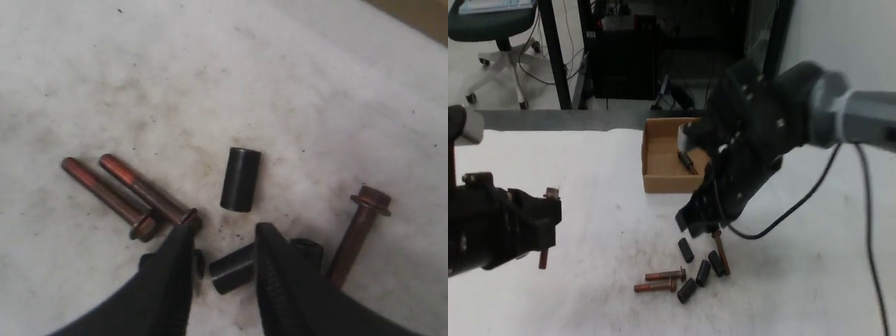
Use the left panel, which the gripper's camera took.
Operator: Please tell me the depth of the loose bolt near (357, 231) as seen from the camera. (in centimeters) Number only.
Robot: 17.5
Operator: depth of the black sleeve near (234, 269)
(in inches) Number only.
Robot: 7.1
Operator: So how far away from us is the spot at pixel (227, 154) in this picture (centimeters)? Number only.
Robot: 20.1
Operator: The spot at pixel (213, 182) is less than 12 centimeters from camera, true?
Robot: no
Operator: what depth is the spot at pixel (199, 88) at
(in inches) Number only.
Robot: 8.1
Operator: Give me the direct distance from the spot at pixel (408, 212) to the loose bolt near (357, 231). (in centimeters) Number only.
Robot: 3.1
